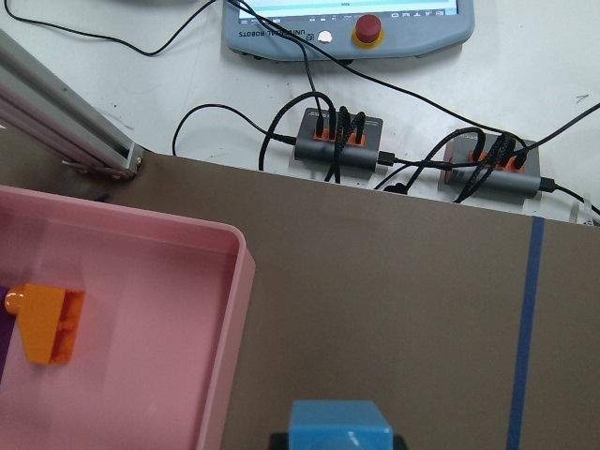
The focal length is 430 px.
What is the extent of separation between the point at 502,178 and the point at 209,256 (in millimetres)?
318

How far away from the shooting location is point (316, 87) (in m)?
0.543

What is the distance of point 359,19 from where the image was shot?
0.496 metres

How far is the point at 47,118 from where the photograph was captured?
0.289 metres

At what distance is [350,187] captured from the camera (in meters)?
0.402

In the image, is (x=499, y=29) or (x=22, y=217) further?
(x=499, y=29)

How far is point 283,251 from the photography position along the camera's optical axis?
0.394 meters

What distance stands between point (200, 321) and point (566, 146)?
0.450m

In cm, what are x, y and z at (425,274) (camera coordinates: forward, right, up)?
(38.2, 10.9, -4.5)

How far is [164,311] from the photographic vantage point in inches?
15.38

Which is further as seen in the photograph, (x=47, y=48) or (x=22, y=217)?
(x=47, y=48)

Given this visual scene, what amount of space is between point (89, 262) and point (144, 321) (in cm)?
7.7

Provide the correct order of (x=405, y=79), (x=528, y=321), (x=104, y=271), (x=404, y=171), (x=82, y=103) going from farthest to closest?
(x=405, y=79)
(x=404, y=171)
(x=104, y=271)
(x=528, y=321)
(x=82, y=103)

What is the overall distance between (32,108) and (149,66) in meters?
0.323

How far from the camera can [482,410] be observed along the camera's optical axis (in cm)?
35.8

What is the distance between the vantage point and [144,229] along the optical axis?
363mm

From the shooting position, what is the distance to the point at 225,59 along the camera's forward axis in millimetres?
560

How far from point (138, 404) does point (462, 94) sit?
48.6 centimetres

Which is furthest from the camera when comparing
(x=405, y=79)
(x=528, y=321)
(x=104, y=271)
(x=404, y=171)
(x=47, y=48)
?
(x=47, y=48)

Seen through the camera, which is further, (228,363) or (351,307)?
(351,307)

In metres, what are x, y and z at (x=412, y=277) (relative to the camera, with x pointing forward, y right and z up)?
(0.383, 0.098, -0.047)

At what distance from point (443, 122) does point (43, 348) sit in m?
0.475

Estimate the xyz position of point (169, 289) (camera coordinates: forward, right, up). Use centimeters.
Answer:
(39.4, -12.0, -6.0)
